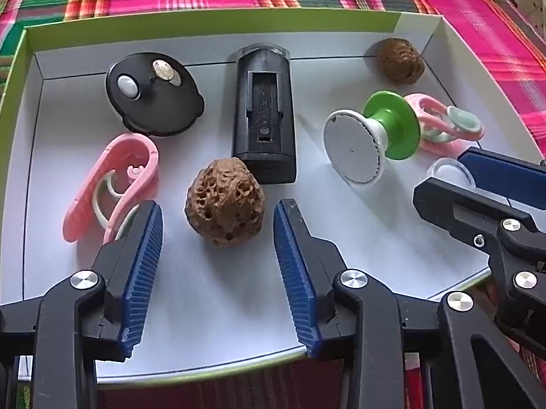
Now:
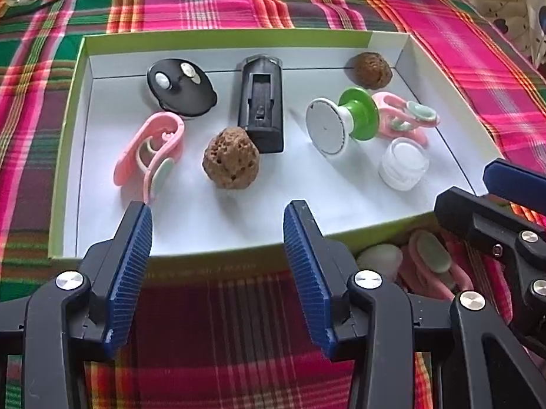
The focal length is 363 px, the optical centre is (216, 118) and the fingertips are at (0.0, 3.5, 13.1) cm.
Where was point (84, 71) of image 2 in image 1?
[27, 74]
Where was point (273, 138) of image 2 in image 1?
[283, 168]
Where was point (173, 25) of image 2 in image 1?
[147, 3]
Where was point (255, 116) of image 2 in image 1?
[257, 137]
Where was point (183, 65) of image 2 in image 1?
[156, 63]
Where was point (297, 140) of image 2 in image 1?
[311, 161]
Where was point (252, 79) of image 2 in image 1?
[252, 80]
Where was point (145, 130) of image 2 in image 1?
[104, 161]
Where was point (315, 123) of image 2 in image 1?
[338, 143]
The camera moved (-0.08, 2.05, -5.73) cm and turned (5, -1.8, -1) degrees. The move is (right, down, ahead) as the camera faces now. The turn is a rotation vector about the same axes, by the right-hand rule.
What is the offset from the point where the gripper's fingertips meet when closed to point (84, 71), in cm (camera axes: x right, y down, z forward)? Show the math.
Same point in image 1: (27, 74)
Lens distortion: too large to triangulate
Depth ~ 20.8 cm
Right of the camera ~ -8.0 cm
Down from the camera ~ -2.8 cm
From the fingertips = (right, down, depth) - fingertips = (-8.0, -2.8, 20.8) - (0.0, 3.5, 13.1) = (-8.0, -6.3, 7.7) cm
Between the fingers? no
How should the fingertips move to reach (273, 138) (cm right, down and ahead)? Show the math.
Same point in image 1: (283, 168)
Lens distortion: small
Without the rotation = (283, 168) rotated by (-5, 1.8, 1) degrees = (295, 202)
Shift in y = 202 - 138 = 64 px
Pixels from centre = 202 - 118 = 84 px
Depth = (focal length * move down - pixels from centre * move ahead) / shift = (363 * 2.05 - 84 * (-5.73)) / 64 = (744.15 - (-481.32)) / 64 = 1225.47 / 64 = 19.1 cm
Right of the camera = (x - centre x) * depth / focal length = (273 - 216) * 19.1 / 363 = 3.0 cm
Down from the camera = (y - centre y) * depth / focal length = (138 - 118) * 19.1 / 363 = 1.1 cm
From the fingertips = (right, down, depth) - fingertips = (3.0, 1.1, 19.1) - (0.0, 3.5, 13.1) = (3.0, -2.4, 6.0) cm
Between the fingers? no
